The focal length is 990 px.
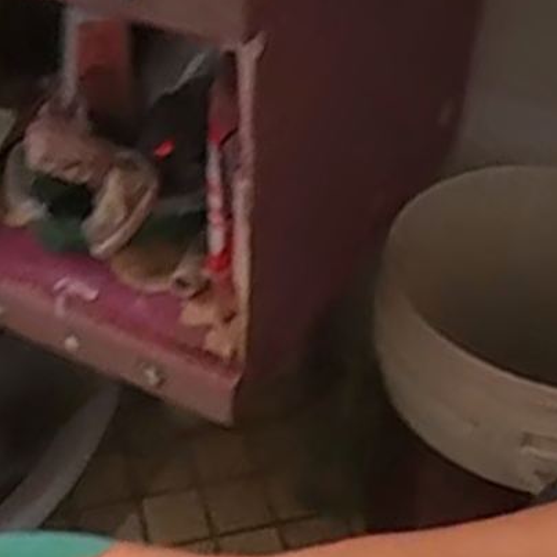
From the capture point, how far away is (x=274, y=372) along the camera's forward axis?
1.169 m

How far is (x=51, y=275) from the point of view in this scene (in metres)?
0.723

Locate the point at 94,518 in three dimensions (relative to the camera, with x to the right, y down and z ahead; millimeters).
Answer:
(-212, 277, 1126)

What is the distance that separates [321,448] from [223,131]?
671 millimetres

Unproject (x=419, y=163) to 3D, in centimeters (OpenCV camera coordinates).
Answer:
(13.3, -10.9, 95.1)

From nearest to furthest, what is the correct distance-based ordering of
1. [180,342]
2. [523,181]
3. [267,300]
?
[180,342]
[523,181]
[267,300]

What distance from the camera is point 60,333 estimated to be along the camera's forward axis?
72.1cm

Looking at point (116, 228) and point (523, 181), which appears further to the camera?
point (523, 181)

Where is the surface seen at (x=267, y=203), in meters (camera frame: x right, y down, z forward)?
(-0.012, -0.076, 1.012)

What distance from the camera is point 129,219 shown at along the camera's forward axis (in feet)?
2.250

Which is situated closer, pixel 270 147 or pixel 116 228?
pixel 116 228

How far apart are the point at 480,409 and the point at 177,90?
1.129ft

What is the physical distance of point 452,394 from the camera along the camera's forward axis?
772 mm

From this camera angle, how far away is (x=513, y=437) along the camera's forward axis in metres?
0.762

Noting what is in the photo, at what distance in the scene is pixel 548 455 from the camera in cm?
75.7

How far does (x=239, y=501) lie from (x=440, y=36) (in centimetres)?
51.5

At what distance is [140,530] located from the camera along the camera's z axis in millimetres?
1019

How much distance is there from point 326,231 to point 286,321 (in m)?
0.136

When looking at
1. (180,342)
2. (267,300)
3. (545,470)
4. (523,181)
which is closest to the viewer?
(180,342)

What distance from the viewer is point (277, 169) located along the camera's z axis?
98.0cm

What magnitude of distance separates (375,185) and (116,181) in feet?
1.164

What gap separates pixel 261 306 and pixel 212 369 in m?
0.432

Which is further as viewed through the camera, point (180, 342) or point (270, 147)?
point (270, 147)
